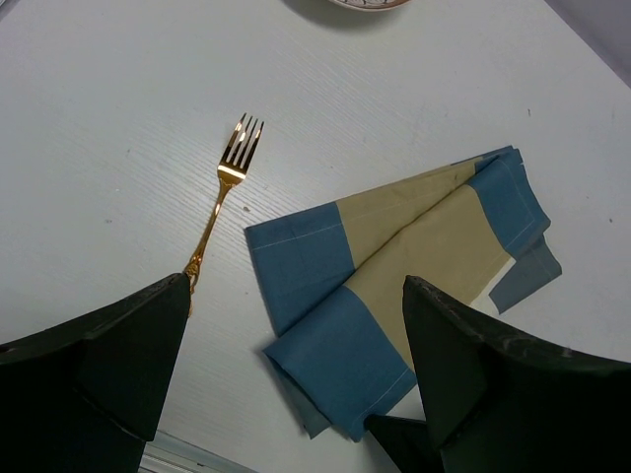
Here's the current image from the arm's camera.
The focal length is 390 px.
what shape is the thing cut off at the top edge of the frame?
Round, with a curved rim

i need the depth for pixel column 400, row 370
Estimated at 38.4 cm.

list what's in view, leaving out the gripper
A gold fork, a folded blue and tan cloth, and part of a round dish on a white surface.

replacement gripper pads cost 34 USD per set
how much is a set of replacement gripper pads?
34 USD

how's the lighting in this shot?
It's fairly dim and soft, and the gripper fingers look almost black.

